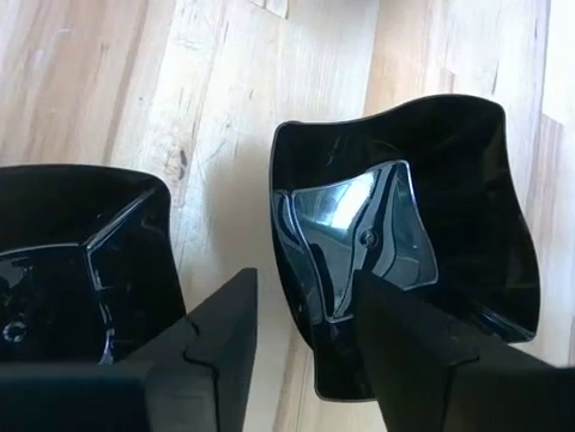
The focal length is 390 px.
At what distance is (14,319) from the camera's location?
104 millimetres

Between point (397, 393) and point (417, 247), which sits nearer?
point (397, 393)

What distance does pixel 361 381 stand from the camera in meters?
0.12

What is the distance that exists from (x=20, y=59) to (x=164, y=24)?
48mm

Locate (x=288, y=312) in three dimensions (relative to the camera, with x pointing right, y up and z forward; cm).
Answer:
(0.0, -3.9, 15.6)

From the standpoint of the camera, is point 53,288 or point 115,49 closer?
point 53,288

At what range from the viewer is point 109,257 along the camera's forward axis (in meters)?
0.11

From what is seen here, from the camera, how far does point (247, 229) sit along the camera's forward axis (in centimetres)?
14.9

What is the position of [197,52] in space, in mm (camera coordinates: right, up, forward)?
(-33, 60, 142)

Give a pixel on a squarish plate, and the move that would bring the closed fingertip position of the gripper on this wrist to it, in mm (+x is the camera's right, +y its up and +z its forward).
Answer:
(411,228), offset (37, 15, 25)

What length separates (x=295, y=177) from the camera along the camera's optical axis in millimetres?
129

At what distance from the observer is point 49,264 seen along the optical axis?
0.350 ft

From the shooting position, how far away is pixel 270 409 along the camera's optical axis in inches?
5.91

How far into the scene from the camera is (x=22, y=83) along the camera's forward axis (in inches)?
4.52

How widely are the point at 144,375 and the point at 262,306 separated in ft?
0.39

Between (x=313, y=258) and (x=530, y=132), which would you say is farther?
(x=530, y=132)

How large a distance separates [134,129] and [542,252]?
0.779ft
